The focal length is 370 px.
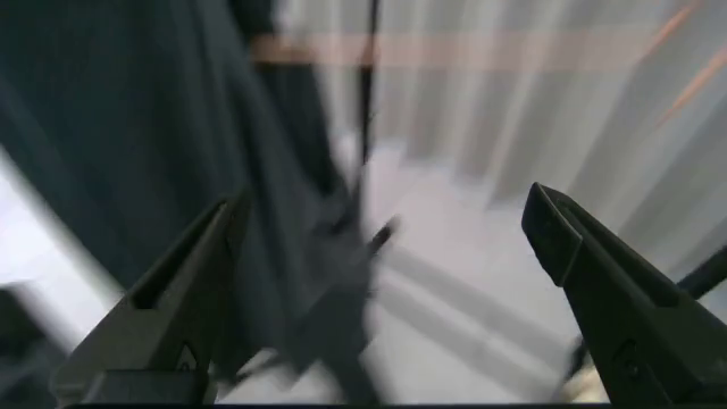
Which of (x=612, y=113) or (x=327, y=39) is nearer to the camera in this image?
(x=612, y=113)

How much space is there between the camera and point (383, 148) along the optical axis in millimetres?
1772

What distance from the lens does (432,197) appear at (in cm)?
156.9

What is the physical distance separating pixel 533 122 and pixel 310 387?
3.595 feet

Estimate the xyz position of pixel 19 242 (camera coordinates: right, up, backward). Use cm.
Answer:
(-123.9, -13.4, -131.5)

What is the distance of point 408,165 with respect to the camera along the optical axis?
5.526 ft

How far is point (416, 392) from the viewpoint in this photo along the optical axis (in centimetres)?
102.5

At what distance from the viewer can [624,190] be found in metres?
1.160

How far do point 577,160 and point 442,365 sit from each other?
0.790 m

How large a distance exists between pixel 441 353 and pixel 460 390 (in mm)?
110

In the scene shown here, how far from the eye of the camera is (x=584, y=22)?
0.984 metres

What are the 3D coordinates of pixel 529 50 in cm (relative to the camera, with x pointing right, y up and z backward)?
(51.6, 47.5, -111.7)

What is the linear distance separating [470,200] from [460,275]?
390mm

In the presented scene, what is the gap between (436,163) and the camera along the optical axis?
5.389ft

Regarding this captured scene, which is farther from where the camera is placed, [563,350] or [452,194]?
[452,194]

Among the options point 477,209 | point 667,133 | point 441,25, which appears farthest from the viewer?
point 477,209

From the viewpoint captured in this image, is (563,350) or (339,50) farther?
(339,50)

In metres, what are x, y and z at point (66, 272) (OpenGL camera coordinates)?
(-1.021, -0.230, -1.256)

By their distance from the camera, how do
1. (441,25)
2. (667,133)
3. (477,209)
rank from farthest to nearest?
(477,209)
(441,25)
(667,133)

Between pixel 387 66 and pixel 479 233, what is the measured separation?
76.0 centimetres

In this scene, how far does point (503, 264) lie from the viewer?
1332 mm

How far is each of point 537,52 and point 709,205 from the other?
25.62 inches

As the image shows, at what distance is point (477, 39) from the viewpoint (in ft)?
3.945
